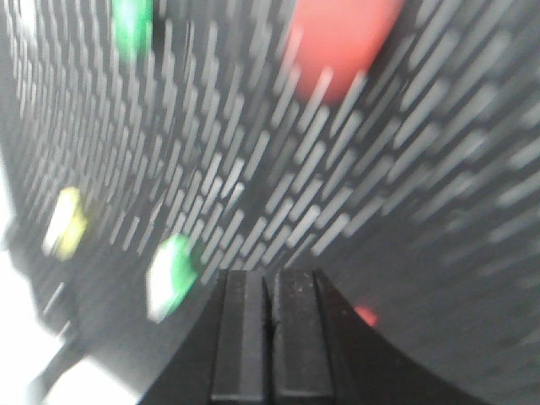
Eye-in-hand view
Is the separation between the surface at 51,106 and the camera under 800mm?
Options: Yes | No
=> Yes
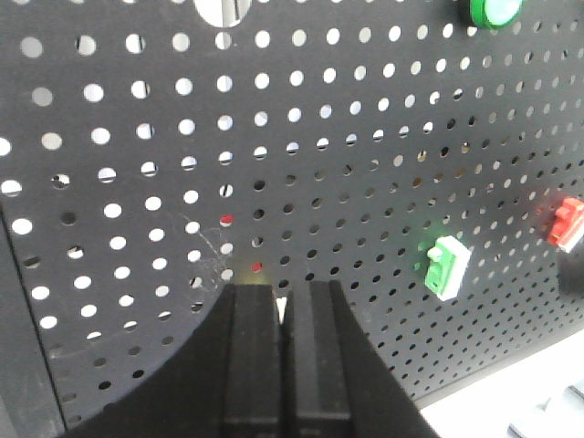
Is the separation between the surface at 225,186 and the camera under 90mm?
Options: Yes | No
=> No
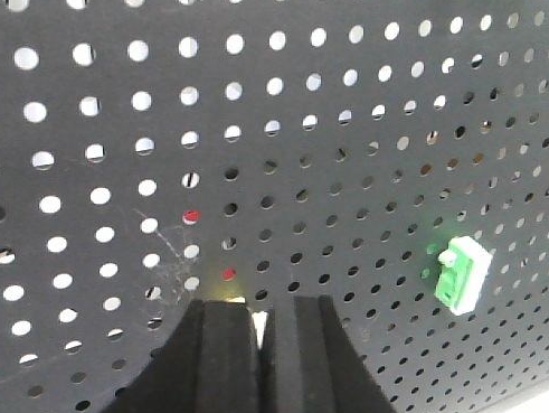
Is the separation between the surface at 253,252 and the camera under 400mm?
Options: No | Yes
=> Yes
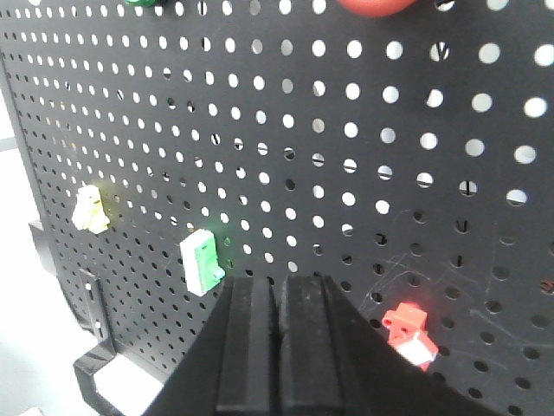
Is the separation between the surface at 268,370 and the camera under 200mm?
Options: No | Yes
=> Yes
